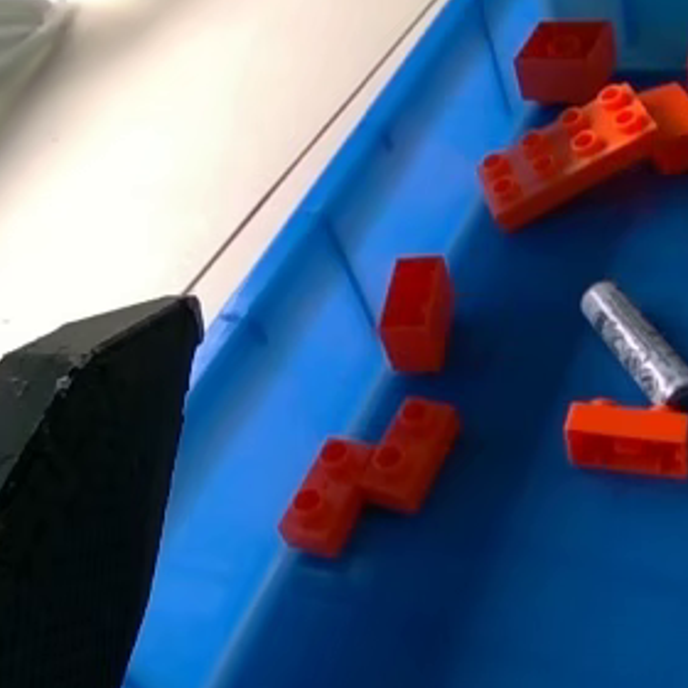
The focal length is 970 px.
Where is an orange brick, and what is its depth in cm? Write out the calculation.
Position in the image: (600, 141)
Edges: (487, 201), (644, 113)
Apparent size = sqrt((644 - 487)^2 + (201 - 113)^2) = 180 px
Real size: about 5.7 cm
Depth = focal length * real size / apparent size = 970 * 5.7 / 180 = 30.7 cm
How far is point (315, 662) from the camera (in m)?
0.218
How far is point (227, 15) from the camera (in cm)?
49.9
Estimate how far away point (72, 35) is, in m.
0.518
